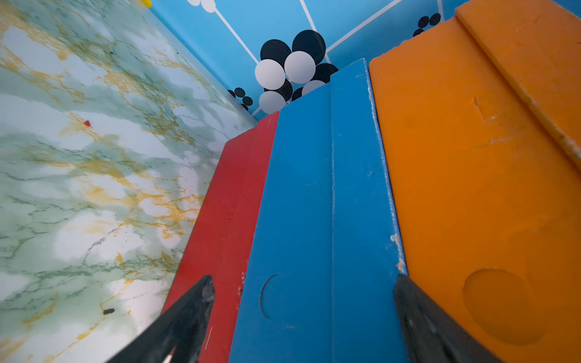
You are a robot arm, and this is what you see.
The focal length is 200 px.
(1) How far is the point at x=300, y=275 from where the picture was taken (millimeters)?
Solution: 140 mm.
(2) I want the depth gap: how far behind the orange box seen at x=471, y=157 is the red box seen at x=220, y=204 (millimeters)?
Solution: 137 mm.
(3) How far is the point at x=458, y=237 from me, looking through this camera (millimeters)?
Solution: 106 mm.
